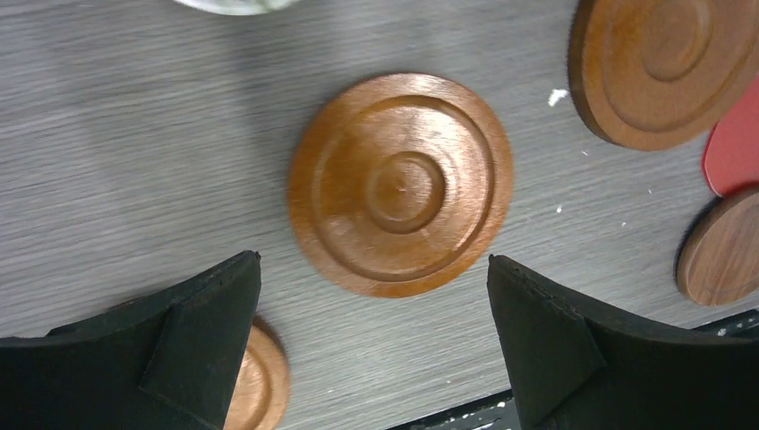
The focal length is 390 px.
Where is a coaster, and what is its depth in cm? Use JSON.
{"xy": [402, 172], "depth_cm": 17.9}
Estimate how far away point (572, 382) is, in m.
0.09
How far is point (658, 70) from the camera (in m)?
0.19
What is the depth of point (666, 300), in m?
0.27
